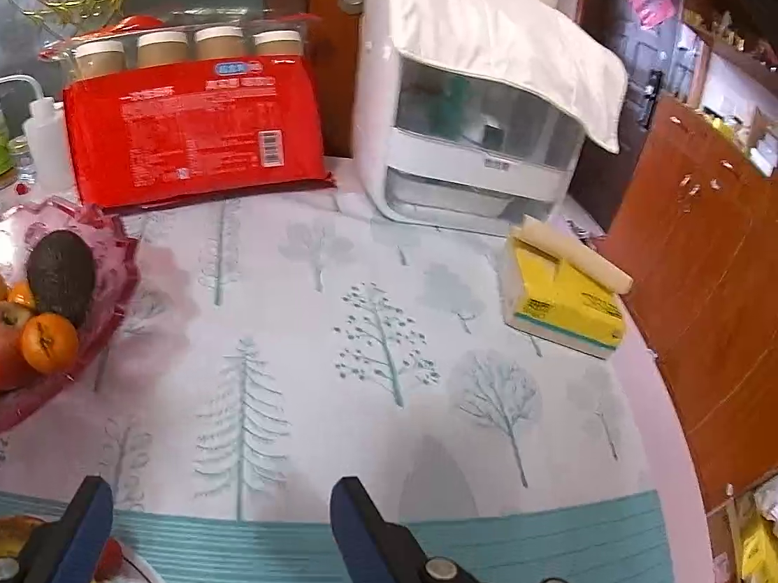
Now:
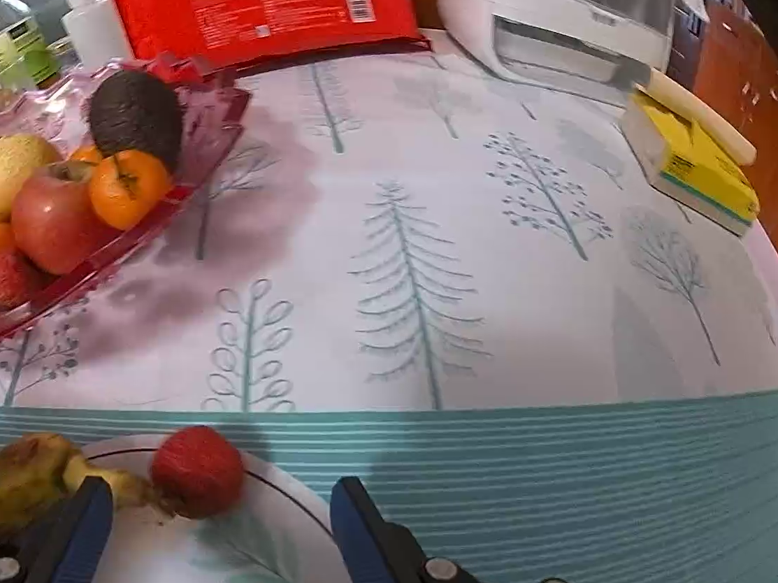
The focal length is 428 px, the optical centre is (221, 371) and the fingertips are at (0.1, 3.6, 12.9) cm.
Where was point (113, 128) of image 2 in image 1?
[44, 286]
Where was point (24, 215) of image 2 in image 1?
out of view
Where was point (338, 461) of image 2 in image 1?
[168, 546]
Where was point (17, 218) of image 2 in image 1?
out of view
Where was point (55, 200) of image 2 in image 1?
out of view
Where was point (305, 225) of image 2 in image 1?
[175, 371]
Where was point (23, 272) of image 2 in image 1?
out of view
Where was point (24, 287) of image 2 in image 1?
out of view
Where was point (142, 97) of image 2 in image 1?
[67, 264]
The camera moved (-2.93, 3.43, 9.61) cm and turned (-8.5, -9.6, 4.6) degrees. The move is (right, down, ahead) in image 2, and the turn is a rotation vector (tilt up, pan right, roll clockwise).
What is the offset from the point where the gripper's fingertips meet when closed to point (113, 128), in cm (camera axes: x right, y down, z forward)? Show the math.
Same point in image 1: (44, 286)
Lens distortion: too large to triangulate
Depth ≈ 20.2 cm
Right of the camera ≈ -5.9 cm
Down from the camera ≈ -13.3 cm
From the fingertips = (right, down, depth) − fingertips = (-5.9, -13.3, 20.2) − (0.1, 3.6, 12.9) = (-6.0, -16.9, 7.3) cm
If I closed now, would that point be between the fingertips? no
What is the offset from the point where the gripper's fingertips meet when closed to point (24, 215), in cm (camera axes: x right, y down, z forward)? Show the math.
Same point in image 1: out of view, so can't triangulate
Depth ≈ 20.2 cm
Right of the camera ≈ -10.6 cm
Down from the camera ≈ -8.4 cm
From the fingertips = (right, down, depth) − fingertips = (-10.6, -8.4, 20.2) − (0.1, 3.6, 12.9) = (-10.7, -12.0, 7.3) cm
If I closed now, would that point be between the fingertips? no
